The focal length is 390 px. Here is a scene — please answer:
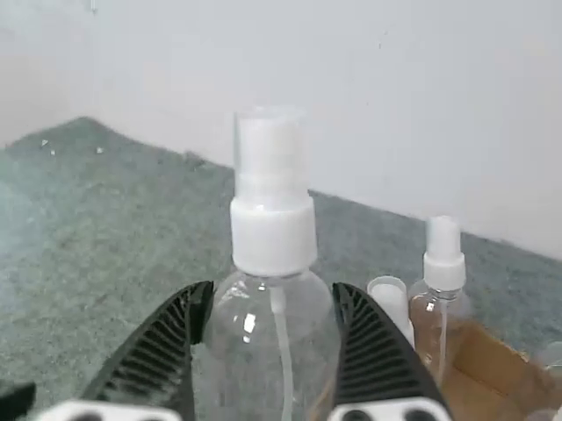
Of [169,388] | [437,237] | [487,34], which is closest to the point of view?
[169,388]

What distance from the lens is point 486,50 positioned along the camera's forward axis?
0.419 m

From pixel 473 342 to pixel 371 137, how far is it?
0.986 ft

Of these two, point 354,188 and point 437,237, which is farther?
point 354,188

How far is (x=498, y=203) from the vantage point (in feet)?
1.678

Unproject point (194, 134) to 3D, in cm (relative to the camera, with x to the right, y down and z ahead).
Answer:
(-16.7, -13.7, 70.7)

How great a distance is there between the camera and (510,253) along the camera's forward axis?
1.649ft

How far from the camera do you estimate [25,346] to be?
39.1 cm

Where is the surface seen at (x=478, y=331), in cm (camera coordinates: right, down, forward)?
(16.3, 10.4, 34.2)

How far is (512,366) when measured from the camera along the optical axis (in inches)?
12.92

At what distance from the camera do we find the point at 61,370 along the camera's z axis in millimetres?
371

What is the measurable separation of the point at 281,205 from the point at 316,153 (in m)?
0.511

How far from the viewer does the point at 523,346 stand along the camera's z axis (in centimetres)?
39.9

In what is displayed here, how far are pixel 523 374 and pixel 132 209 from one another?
0.497m

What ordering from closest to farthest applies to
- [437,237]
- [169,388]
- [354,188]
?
[169,388], [437,237], [354,188]

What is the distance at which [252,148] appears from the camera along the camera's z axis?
102 millimetres

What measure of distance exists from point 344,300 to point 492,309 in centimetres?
38.9

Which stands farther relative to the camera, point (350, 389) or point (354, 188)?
point (354, 188)

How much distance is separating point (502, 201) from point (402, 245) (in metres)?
0.138

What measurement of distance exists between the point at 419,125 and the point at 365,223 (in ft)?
0.478

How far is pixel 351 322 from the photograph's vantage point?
0.106 metres

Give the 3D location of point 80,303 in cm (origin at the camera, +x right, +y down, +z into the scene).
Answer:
(-22.6, 10.0, 43.3)

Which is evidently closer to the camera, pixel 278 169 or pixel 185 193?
pixel 278 169
